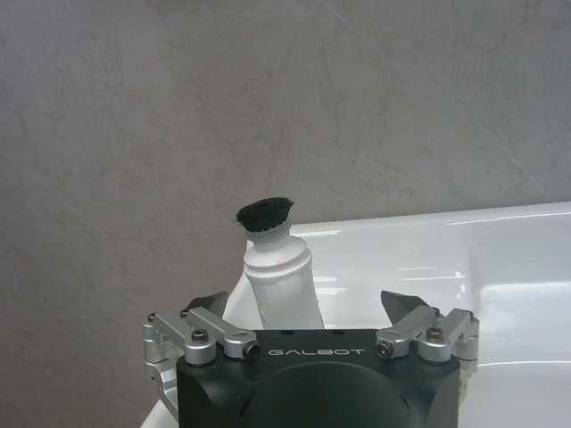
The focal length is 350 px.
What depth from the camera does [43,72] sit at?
0.38 meters

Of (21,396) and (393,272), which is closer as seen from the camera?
(393,272)

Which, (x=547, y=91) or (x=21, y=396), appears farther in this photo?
(x=21, y=396)

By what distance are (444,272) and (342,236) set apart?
9.7 centimetres

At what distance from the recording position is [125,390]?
1.803ft

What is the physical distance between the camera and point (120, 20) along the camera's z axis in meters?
0.34

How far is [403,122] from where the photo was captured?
1.034 ft

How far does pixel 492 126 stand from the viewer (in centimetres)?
29.9

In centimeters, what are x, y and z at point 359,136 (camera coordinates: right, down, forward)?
(6.6, -7.8, 32.9)

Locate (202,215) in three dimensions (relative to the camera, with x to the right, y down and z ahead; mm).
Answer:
(-98, -5, 399)

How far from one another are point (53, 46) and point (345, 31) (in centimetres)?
30.3

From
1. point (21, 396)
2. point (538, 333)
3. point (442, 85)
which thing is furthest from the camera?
point (21, 396)

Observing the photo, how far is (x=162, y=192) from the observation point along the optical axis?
0.40 m

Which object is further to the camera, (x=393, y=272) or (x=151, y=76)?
(x=151, y=76)

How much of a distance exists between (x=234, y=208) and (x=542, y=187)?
0.30m

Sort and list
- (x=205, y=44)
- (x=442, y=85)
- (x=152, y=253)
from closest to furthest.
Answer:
(x=442, y=85) → (x=205, y=44) → (x=152, y=253)

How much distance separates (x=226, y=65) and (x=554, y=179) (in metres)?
0.31

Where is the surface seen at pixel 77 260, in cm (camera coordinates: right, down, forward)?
(-28.6, 5.5, 46.8)

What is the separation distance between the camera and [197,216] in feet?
1.32

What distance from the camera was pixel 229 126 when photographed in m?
0.35

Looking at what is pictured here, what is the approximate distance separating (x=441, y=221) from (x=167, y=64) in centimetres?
30.4

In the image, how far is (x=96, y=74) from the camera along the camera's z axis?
0.36 meters

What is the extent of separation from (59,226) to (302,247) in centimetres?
40.1
